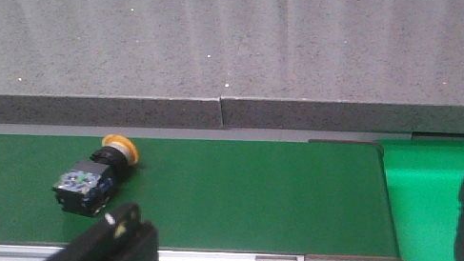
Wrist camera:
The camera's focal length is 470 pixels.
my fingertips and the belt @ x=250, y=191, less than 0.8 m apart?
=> yes
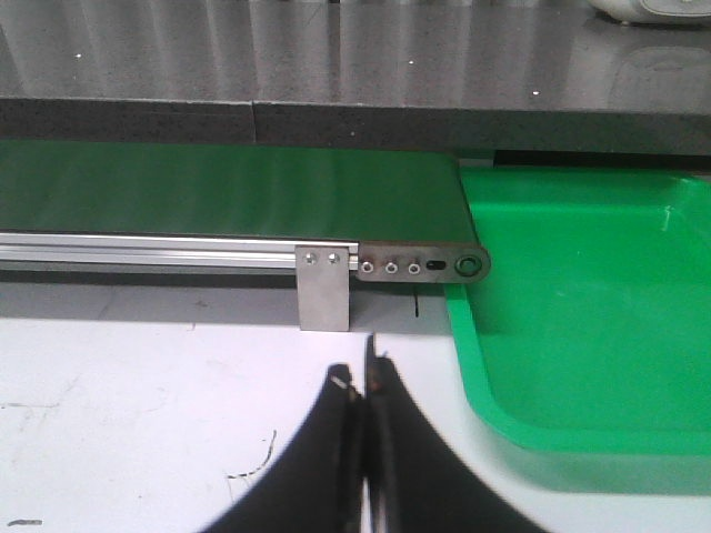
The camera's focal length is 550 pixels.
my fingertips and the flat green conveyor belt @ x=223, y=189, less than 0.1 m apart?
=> no
